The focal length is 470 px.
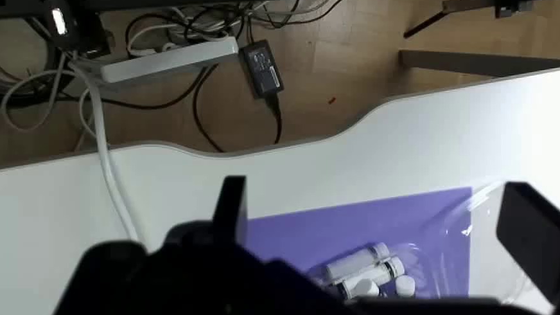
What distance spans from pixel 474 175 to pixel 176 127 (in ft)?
2.600

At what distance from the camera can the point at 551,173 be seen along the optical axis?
1.988 feet

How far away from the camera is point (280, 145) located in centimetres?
50.6

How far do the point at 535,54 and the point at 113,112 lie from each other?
1250mm

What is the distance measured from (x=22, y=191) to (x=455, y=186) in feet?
1.537

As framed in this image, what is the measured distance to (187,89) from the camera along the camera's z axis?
3.816 feet

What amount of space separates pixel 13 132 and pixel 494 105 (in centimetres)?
103.0

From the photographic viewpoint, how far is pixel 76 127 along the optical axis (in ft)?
3.728

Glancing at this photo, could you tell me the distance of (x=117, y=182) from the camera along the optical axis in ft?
1.507

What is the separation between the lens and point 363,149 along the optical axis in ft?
1.722

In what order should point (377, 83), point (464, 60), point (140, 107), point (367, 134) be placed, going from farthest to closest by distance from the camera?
point (377, 83)
point (140, 107)
point (464, 60)
point (367, 134)

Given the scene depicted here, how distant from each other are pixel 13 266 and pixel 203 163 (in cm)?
20.1

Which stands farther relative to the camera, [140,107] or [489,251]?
[140,107]

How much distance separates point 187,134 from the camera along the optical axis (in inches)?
47.07

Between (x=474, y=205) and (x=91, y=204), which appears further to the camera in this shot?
(x=474, y=205)

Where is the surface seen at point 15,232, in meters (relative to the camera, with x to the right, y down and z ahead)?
(-0.246, 0.070, 0.447)

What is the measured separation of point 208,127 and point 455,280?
75.8cm

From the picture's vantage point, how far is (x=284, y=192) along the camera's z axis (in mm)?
511

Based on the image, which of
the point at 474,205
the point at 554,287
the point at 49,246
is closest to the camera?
the point at 554,287

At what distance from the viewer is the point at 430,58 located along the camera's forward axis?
1.147 meters

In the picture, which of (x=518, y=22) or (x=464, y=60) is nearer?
(x=464, y=60)

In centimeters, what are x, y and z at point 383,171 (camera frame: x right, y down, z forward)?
(11.8, 1.6, 53.8)

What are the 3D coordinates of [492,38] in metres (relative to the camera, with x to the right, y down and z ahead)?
(0.633, -0.355, 1.381)
